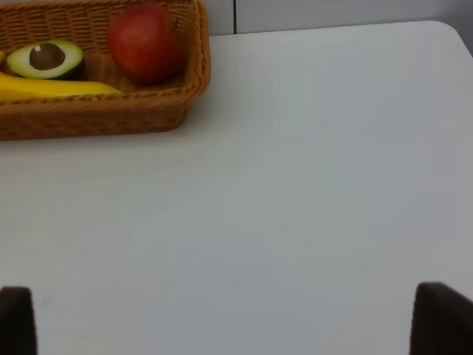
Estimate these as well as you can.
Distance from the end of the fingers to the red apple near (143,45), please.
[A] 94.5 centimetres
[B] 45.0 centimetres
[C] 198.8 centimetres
[B] 45.0 centimetres
